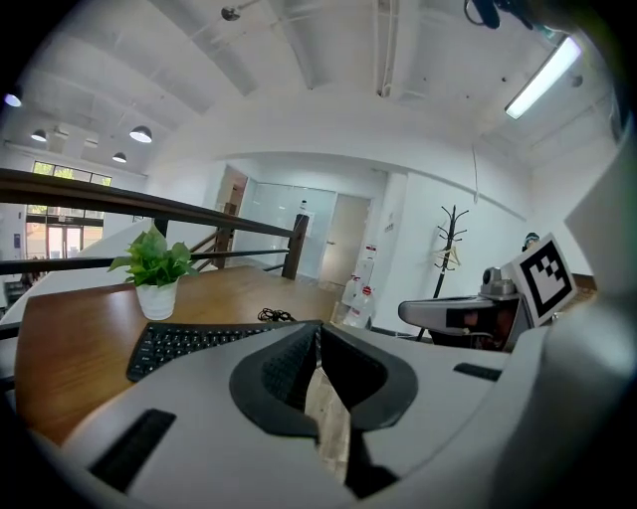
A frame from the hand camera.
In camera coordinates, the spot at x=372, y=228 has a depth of 338 cm.
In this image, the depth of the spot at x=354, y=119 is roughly 174 cm.
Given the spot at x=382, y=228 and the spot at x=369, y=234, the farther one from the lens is the spot at x=369, y=234.
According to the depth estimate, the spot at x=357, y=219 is 363 cm from the camera.
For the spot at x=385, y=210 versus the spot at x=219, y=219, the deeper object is the spot at x=385, y=210.
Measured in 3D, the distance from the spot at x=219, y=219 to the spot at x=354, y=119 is 228 cm.
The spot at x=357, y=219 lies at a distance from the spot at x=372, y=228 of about 46 cm.
